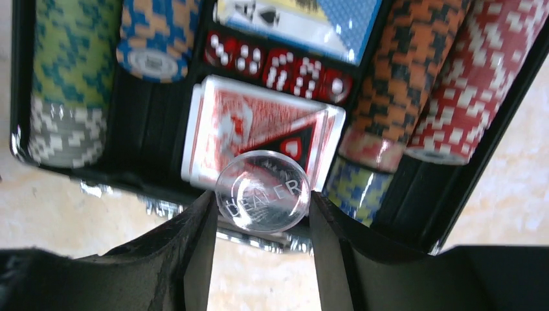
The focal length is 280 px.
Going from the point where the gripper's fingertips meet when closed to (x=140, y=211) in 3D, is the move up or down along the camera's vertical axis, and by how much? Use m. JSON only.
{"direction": "down", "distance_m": 0.024}

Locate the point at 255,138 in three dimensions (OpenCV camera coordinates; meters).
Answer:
(-0.012, -0.012, 0.179)

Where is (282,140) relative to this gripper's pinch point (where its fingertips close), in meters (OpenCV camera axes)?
(0.009, -0.031, 0.029)

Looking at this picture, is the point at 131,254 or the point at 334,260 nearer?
the point at 131,254

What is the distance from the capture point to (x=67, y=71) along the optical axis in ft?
0.487

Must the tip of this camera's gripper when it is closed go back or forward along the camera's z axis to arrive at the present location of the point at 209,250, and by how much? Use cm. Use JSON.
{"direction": "back", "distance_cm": 3.7}

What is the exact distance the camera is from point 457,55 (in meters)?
0.163

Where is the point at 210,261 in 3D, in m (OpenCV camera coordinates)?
(-0.027, 0.043, 0.115)

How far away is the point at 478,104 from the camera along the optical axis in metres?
0.159

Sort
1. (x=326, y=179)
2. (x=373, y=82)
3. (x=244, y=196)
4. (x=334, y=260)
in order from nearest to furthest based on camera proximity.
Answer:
(x=334, y=260) → (x=244, y=196) → (x=373, y=82) → (x=326, y=179)

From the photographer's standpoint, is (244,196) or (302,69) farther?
(302,69)

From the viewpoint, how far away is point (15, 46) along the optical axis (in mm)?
157

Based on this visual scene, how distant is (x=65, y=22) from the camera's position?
0.141m

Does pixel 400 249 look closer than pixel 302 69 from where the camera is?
Yes

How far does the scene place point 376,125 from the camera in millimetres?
163

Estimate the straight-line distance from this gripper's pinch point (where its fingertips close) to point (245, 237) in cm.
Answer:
9.0

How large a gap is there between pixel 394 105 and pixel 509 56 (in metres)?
0.066

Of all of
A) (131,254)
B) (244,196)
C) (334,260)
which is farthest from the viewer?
(244,196)

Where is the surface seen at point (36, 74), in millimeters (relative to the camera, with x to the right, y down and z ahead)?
(-130, -45, 151)

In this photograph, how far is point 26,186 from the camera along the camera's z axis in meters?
0.217

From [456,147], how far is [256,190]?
124 mm

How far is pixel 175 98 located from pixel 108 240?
139 mm

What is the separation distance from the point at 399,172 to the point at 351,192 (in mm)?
60

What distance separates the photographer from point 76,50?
0.481 ft

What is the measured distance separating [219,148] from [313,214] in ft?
0.266

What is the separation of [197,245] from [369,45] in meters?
0.148

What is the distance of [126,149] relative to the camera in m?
0.196
